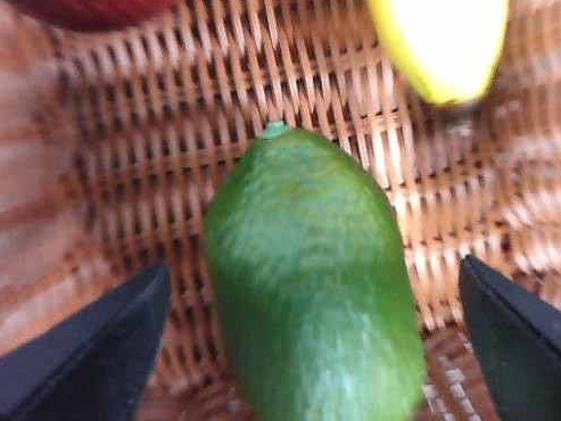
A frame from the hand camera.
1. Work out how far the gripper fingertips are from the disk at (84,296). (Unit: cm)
disk not visible
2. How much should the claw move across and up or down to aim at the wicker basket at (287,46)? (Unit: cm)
left by 1.1 cm, up by 4.3 cm
